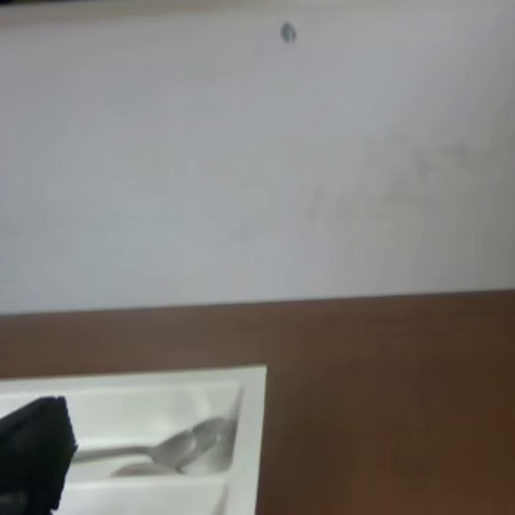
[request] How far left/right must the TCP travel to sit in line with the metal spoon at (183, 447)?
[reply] Left: 9 centimeters
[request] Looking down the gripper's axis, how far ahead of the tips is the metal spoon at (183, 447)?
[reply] 20 centimeters
